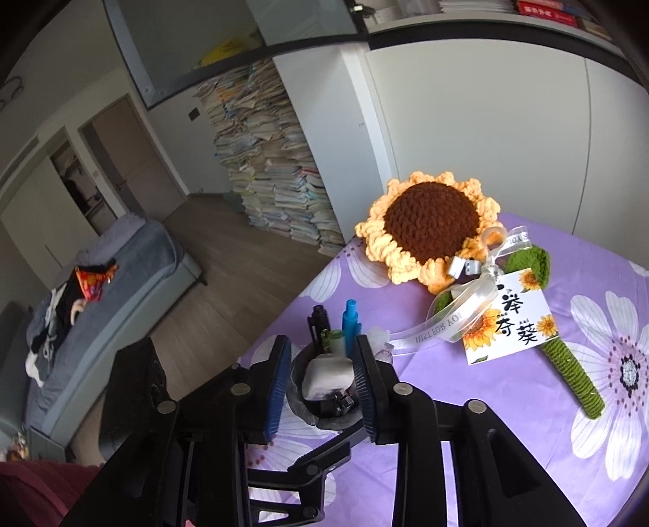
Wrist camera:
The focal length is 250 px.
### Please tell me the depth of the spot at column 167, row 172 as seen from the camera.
2.88 meters

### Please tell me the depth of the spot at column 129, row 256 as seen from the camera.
1.07 meters

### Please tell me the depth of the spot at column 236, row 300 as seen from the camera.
1.21 meters

